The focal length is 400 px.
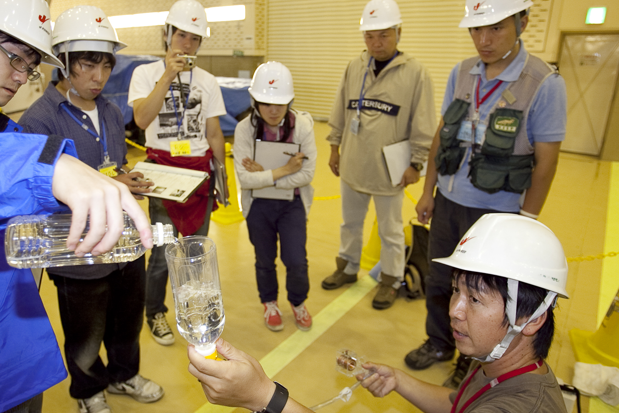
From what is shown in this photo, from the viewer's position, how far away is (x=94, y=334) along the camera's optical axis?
90.2 inches

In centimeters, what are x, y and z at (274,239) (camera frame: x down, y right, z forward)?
(28, -31, 345)

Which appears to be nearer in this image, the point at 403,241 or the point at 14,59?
the point at 14,59

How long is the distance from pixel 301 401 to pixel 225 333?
0.95 m

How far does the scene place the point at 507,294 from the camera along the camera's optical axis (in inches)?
60.3

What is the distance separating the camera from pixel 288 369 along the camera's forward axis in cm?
308

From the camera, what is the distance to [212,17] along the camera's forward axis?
14191 mm

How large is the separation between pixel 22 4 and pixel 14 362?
49.2 inches

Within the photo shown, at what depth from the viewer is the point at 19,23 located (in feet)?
4.23

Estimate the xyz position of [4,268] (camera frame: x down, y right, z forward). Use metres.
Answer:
(0.20, -1.00, 1.23)

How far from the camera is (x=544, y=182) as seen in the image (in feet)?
9.18

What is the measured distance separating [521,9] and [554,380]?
2.20m

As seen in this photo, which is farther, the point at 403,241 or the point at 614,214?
the point at 614,214

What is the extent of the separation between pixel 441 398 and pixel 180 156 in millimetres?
2380

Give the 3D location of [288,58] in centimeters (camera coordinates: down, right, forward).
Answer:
(-506, -77, 1363)

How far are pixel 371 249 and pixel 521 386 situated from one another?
3.28 m

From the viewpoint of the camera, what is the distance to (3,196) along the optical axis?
28.5 inches

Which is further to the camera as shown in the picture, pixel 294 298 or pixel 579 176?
pixel 579 176

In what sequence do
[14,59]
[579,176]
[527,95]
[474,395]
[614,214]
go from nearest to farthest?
[14,59], [474,395], [527,95], [614,214], [579,176]

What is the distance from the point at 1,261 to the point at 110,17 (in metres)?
20.6

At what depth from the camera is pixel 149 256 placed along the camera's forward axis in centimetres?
341

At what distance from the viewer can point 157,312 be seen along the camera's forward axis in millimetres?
3411

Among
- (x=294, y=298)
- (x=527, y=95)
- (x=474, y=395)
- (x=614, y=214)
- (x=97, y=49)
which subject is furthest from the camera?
(x=614, y=214)
